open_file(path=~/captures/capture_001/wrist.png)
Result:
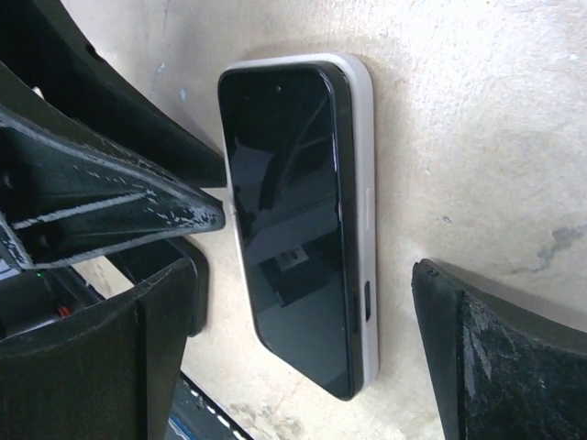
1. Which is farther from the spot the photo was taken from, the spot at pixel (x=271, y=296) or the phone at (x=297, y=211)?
spot at pixel (x=271, y=296)
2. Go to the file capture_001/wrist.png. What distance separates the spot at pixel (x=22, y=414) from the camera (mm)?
62
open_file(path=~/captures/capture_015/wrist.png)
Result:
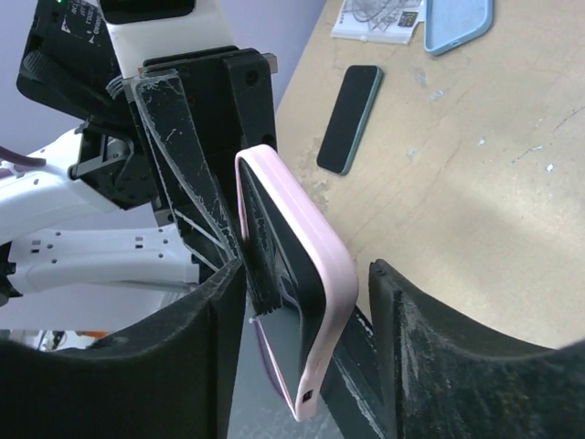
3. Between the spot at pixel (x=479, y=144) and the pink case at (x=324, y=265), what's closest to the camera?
pink case at (x=324, y=265)
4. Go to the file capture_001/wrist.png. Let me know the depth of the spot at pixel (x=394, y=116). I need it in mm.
142
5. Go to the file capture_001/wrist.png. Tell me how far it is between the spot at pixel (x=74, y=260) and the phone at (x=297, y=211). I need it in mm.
97
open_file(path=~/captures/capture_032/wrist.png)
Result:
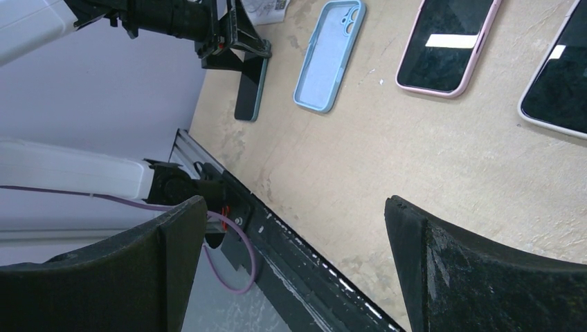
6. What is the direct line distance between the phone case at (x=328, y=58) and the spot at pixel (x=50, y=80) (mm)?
544
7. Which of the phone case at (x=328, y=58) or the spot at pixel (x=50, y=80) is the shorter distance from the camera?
phone case at (x=328, y=58)
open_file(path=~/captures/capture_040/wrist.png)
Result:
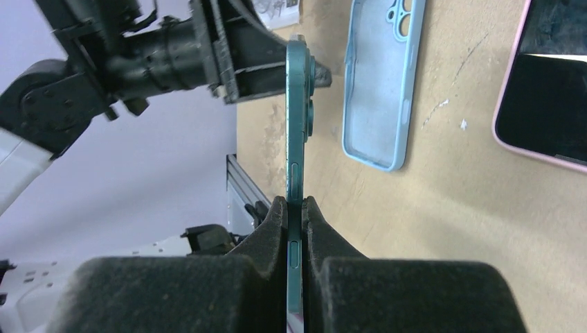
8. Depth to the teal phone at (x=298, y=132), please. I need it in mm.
116
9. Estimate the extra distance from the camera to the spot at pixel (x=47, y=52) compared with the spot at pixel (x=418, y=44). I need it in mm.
249
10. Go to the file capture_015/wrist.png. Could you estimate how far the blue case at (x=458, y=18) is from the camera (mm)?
417
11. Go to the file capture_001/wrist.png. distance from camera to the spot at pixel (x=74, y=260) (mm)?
170
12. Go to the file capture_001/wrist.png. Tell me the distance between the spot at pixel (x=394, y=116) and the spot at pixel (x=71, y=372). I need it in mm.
122
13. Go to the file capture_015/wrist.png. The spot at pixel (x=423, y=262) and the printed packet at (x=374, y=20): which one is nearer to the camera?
spot at pixel (x=423, y=262)
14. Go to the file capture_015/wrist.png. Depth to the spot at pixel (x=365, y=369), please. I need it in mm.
433
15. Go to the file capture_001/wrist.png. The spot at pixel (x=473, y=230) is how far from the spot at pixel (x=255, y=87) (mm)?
97
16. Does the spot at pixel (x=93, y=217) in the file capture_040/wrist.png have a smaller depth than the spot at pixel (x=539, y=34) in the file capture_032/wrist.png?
no
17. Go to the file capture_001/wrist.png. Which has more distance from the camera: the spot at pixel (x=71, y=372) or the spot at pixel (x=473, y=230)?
spot at pixel (x=473, y=230)
